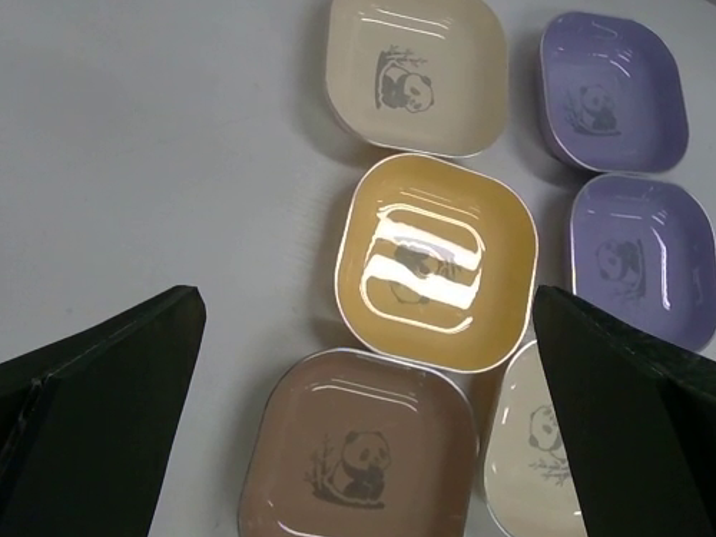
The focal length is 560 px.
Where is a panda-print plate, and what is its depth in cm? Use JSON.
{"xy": [363, 471], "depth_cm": 37.2}
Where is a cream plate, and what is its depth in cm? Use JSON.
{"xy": [417, 49], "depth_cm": 44.7}
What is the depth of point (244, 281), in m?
0.374
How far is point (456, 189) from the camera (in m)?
0.417
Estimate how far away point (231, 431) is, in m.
0.354
